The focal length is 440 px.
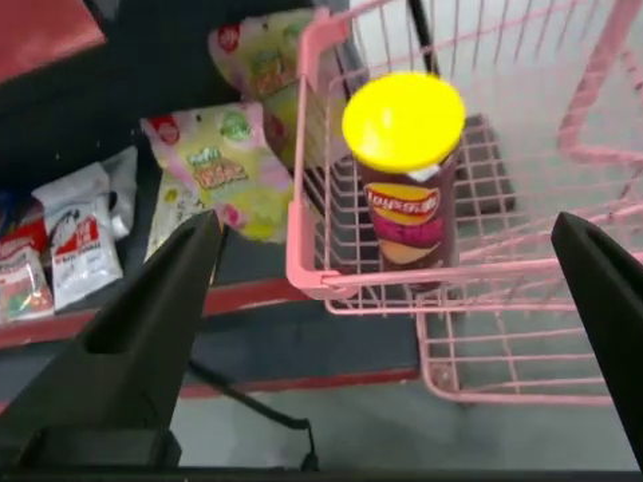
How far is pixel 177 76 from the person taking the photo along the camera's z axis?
67.6cm

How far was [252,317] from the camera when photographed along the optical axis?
1058mm

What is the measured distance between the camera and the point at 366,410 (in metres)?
1.00

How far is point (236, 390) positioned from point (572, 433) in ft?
2.36

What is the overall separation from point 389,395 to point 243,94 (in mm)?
720

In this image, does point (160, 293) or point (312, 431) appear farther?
point (312, 431)

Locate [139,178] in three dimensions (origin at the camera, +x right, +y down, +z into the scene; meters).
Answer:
(-0.322, -0.111, 0.811)

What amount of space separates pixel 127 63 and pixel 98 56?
0.04m

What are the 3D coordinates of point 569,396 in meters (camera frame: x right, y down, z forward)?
(0.438, 0.275, 0.749)

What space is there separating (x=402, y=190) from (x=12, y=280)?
77.1 centimetres

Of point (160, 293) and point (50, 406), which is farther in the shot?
point (160, 293)

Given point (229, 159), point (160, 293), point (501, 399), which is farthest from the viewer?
point (501, 399)

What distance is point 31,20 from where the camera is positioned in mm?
261

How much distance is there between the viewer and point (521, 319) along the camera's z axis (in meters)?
0.94

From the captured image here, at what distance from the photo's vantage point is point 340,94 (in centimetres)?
50.6

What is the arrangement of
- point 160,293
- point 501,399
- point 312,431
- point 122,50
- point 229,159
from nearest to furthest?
point 160,293 < point 229,159 < point 122,50 < point 501,399 < point 312,431

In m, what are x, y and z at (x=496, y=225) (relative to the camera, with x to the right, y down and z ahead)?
(0.443, -0.038, 1.090)

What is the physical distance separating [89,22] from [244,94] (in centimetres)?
37.7

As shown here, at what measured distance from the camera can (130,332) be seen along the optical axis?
0.09 meters

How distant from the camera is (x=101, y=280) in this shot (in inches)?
28.18

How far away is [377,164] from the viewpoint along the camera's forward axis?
244 millimetres

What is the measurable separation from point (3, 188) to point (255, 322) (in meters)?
0.58

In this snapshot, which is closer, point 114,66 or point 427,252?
point 427,252
